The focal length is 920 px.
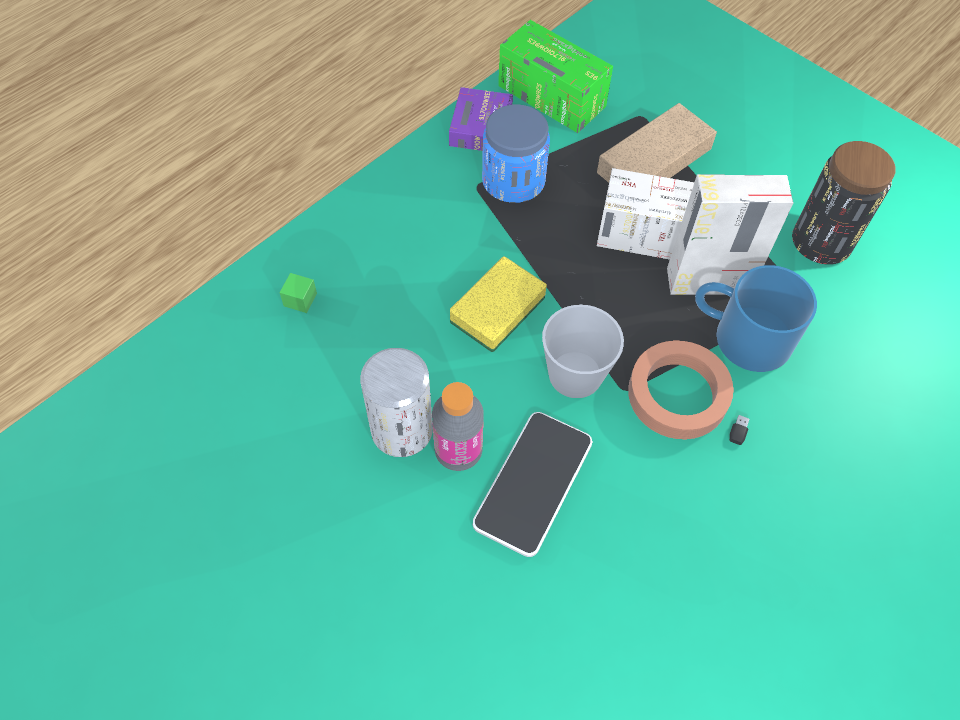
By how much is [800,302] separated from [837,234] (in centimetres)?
10.6

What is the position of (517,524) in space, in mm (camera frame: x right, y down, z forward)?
(38, 166, 928)

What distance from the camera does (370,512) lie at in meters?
0.941

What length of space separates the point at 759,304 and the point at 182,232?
1.507 meters

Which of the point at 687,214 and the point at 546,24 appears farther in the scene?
the point at 546,24

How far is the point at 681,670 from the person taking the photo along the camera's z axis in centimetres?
86.6

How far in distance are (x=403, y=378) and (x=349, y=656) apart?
0.267 metres

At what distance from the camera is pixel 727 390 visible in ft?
3.243

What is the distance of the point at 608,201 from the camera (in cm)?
105.6

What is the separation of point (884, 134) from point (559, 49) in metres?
0.445

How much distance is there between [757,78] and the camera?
126.4 centimetres

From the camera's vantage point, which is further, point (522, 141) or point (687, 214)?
point (522, 141)

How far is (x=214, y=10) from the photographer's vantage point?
2.534 meters

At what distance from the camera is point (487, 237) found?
1.120m

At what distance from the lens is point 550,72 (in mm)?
1164

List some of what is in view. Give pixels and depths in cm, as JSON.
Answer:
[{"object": "can", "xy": [397, 401], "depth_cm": 86.8}, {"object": "jar", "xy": [843, 202], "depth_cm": 100.8}]

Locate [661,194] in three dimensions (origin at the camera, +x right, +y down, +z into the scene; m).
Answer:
(0.210, -0.191, 1.062)

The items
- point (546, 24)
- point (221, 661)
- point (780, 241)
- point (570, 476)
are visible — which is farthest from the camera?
point (546, 24)
